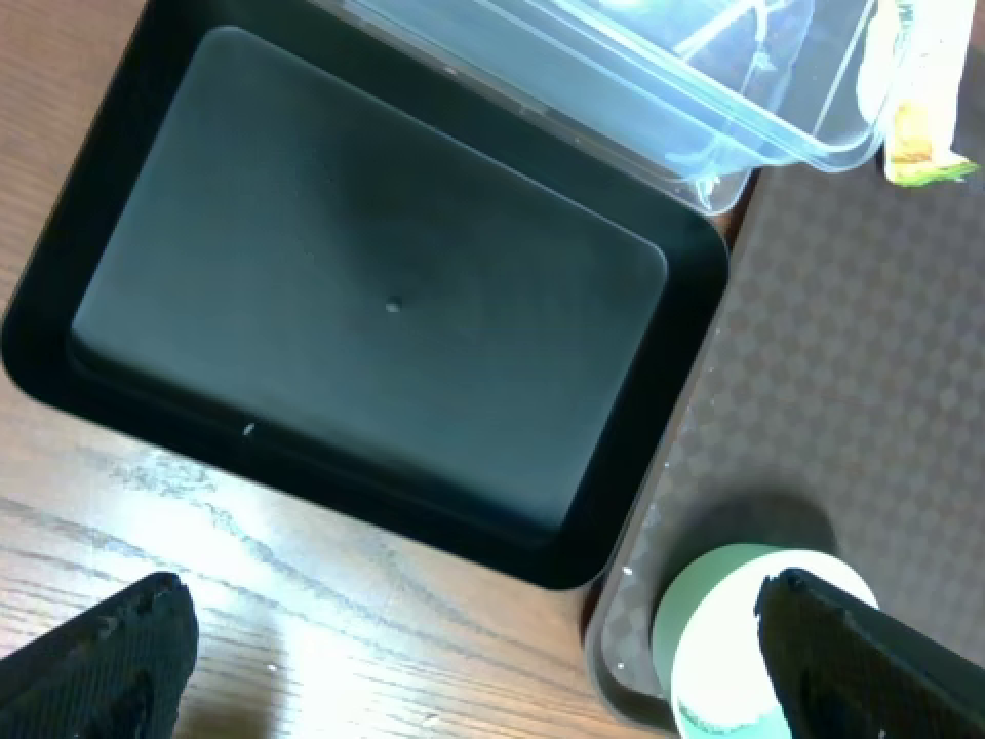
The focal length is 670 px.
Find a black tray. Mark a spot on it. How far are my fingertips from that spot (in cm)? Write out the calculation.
Where the fingertips would meet: at (466, 607), depth: about 9.5 cm
Black tray: at (360, 296), depth: about 31.5 cm
Ahead = object depth - fingertip depth = 31.5 - 9.5 = 22.0 cm
Right of the fingertips: about -5.2 cm
Down from the fingertips: about -6.9 cm
Total distance = sqrt(ahead^2 + right^2 + down^2) = sqrt(22.0^2 + (-5.2)^2 + (-6.9)^2) = 23.6 cm
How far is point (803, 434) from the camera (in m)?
0.371
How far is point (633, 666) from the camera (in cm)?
35.9
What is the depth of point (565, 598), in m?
0.350
